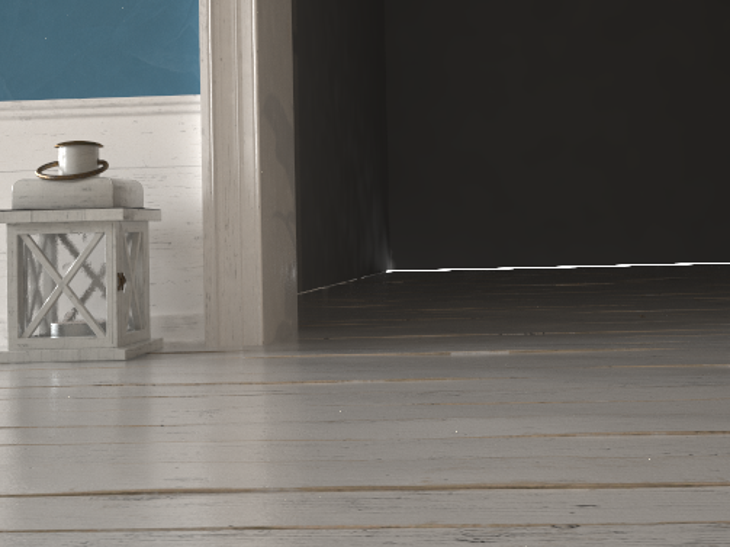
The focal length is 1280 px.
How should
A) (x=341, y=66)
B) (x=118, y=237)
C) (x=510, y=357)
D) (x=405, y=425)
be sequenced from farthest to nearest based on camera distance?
(x=341, y=66), (x=118, y=237), (x=510, y=357), (x=405, y=425)

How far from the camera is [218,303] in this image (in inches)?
120

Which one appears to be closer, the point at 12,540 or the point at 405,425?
the point at 12,540

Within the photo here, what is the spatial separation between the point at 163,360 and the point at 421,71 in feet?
21.4

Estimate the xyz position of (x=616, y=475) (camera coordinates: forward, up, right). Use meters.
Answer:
(1.30, -0.20, 0.25)

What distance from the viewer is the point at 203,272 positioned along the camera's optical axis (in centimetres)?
305

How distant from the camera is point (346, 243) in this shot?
714cm

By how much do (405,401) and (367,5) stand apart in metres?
6.53

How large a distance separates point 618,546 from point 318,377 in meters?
1.32

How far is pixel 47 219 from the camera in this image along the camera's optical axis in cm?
279

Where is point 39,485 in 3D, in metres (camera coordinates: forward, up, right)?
(1.38, -0.22, -0.33)

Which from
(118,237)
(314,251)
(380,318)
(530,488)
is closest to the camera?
(530,488)

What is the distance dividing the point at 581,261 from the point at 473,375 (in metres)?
6.77

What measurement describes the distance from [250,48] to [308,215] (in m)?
3.01

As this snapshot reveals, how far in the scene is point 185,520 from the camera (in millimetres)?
1186

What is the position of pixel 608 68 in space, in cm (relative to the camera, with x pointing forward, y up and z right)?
(883, 143, 171)

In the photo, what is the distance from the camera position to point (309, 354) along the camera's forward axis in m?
2.75

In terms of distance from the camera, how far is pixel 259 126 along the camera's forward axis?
305cm

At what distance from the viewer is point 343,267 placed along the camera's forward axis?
7022 mm

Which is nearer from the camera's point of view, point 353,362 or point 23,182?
point 353,362

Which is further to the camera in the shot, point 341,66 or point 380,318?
point 341,66

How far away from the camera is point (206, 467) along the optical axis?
4.69ft

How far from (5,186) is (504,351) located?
1306 millimetres
